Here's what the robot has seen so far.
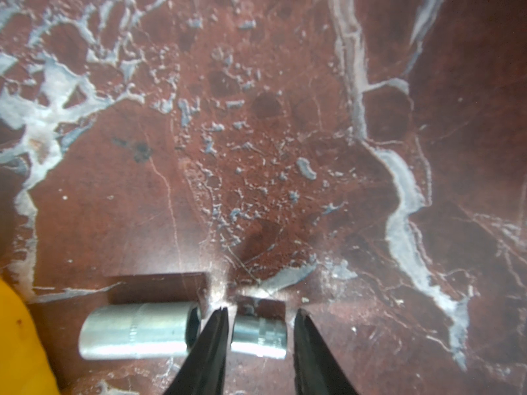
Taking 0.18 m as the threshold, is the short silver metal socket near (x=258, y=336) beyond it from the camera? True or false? False
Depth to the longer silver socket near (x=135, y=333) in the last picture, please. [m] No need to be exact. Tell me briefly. Looks like 0.09 m.
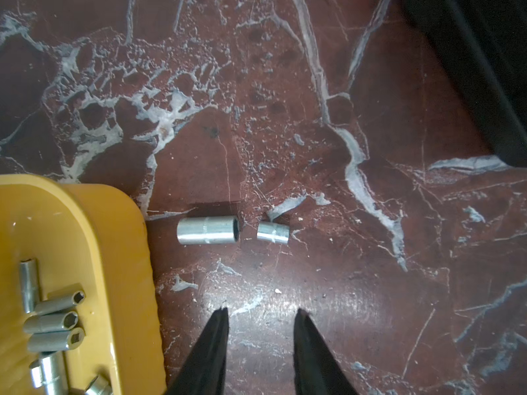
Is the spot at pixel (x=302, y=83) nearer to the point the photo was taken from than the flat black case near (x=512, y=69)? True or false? False
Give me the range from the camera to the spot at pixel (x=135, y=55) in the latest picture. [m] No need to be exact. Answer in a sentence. That's 0.18 m.
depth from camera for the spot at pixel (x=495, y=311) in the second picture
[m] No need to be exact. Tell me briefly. Roughly 0.17 m.
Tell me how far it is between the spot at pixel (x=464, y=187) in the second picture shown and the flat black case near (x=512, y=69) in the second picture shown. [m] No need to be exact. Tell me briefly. approx 0.08 m
